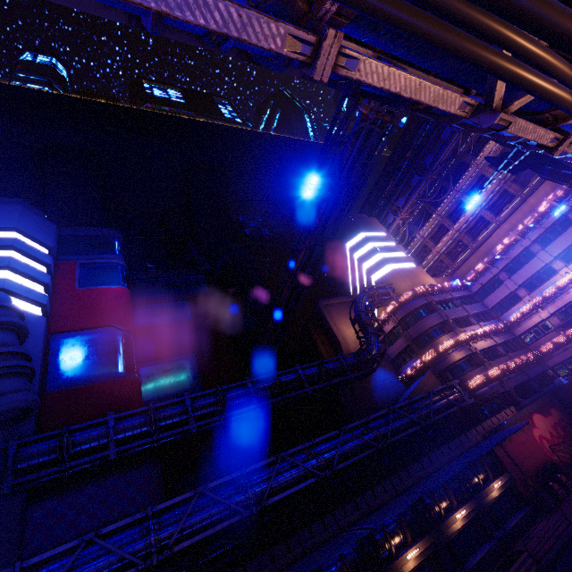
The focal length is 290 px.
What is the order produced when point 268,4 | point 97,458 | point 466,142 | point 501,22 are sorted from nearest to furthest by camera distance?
point 501,22, point 268,4, point 97,458, point 466,142

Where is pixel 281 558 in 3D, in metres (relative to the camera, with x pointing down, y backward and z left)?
(15.01, -15.77, 0.22)

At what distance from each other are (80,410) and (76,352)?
5.21 metres

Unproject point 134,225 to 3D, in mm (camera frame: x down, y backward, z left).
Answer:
(-13111, -62156, 32923)

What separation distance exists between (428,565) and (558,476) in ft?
48.0

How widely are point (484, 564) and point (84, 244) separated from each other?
44.4m

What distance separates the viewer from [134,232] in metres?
60.7

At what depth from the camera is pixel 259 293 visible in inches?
1737

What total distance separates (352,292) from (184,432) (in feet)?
109

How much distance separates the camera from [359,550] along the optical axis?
17250 mm

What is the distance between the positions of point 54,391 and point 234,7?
27.4 m

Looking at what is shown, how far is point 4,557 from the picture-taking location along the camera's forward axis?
1462 centimetres

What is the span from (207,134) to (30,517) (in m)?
66.9

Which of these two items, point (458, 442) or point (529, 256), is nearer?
point (458, 442)

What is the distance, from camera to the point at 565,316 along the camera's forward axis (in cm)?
3425

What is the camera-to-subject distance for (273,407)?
24875 mm

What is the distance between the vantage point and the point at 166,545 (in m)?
14.7

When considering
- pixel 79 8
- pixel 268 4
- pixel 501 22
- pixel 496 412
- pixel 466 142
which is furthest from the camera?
pixel 466 142

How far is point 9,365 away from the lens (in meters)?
15.6

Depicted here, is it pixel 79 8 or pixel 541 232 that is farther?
pixel 541 232

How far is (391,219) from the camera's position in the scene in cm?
5556

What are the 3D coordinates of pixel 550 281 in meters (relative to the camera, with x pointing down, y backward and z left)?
(-0.49, -34.62, -31.97)

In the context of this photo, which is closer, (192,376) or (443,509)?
(443,509)
